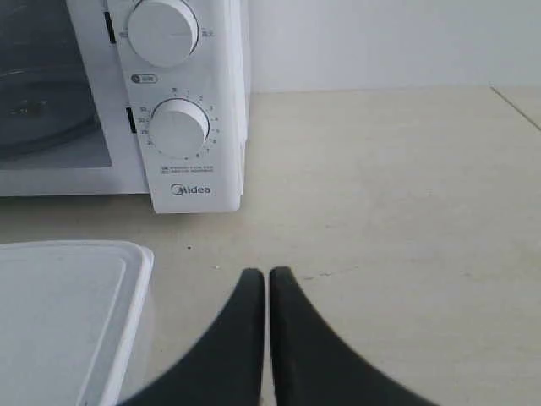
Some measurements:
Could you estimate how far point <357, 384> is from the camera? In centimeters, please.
6.3 cm
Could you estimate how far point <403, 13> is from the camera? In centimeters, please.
60.8 cm
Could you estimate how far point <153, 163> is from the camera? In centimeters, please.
36.5 cm
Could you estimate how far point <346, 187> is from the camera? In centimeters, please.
46.6 cm
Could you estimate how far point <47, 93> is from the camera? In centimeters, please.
53.3 cm
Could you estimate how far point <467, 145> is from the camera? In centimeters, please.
53.8 cm
